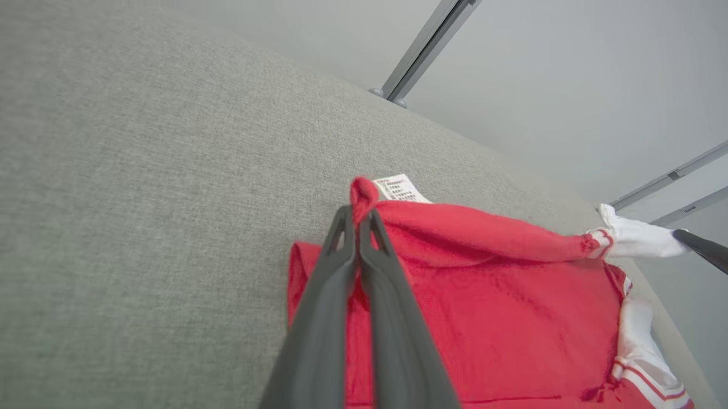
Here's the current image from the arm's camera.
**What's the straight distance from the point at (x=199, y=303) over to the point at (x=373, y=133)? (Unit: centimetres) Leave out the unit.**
20

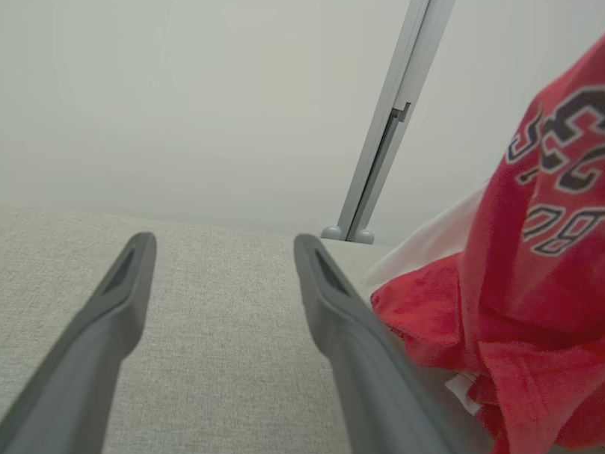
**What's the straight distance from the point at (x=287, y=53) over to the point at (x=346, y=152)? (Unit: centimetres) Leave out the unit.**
21

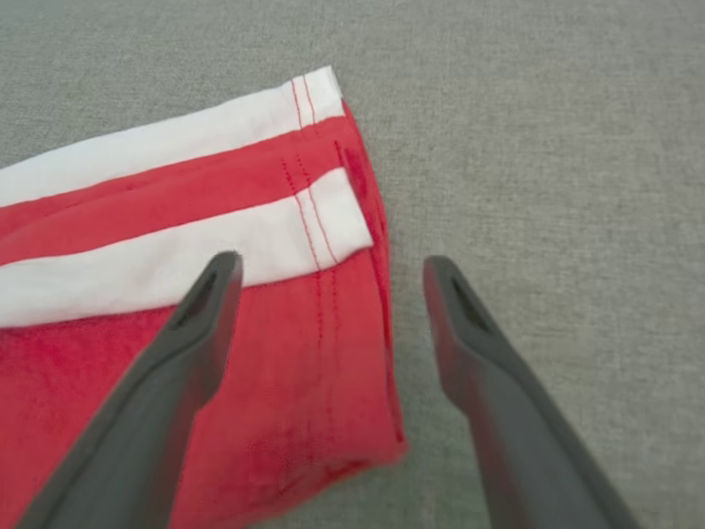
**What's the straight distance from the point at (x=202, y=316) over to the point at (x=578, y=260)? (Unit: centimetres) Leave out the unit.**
11

